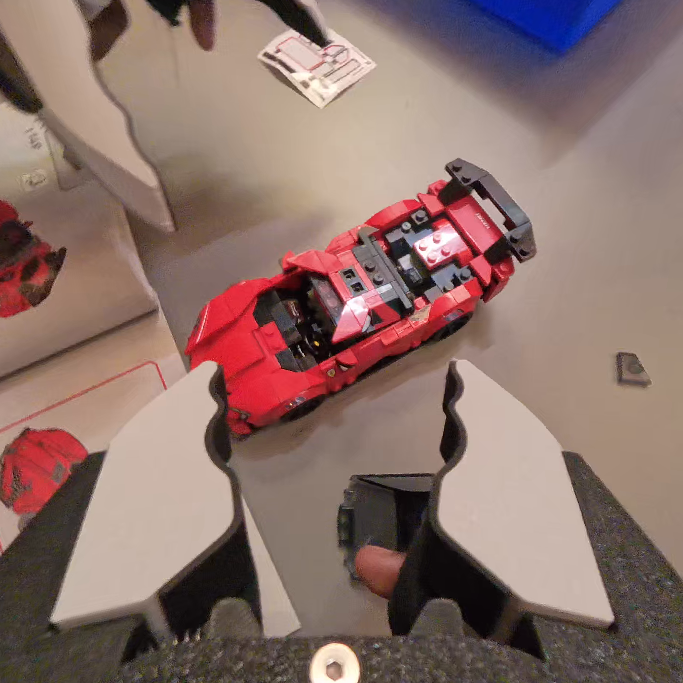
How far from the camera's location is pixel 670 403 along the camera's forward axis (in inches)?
8.23

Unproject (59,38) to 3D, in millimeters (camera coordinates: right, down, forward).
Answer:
(-98, -103, 157)

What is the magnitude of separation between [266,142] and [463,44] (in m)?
0.153

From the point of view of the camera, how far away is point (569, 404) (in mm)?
211

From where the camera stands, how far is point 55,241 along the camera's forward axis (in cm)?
23.2

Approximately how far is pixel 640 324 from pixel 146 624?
0.262m

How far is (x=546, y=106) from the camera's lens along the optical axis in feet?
0.936

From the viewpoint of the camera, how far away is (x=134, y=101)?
297 millimetres

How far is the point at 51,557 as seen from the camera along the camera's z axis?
0.063 metres

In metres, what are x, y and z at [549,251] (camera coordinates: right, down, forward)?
(0.121, -0.049, 0.245)

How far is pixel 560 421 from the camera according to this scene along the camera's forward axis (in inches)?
8.16

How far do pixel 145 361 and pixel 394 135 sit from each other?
0.208 m

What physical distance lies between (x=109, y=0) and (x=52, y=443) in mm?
208

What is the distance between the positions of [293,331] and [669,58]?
31.5 centimetres

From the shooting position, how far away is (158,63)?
12.15 inches

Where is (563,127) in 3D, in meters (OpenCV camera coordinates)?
(0.141, -0.131, 0.278)

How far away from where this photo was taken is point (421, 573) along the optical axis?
0.076m
